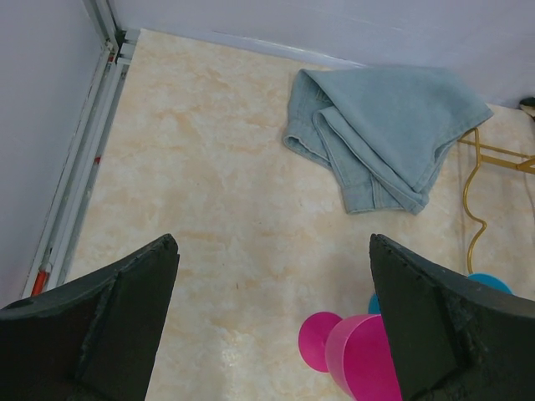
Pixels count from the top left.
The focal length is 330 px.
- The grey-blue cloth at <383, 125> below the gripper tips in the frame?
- No.
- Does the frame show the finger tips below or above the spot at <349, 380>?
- The finger tips appear above the spot at <349, 380> in the frame.
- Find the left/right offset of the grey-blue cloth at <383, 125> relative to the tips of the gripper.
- About 17.2 cm to the right, I think.
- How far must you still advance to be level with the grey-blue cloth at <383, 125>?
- I'd say 34.3 cm.
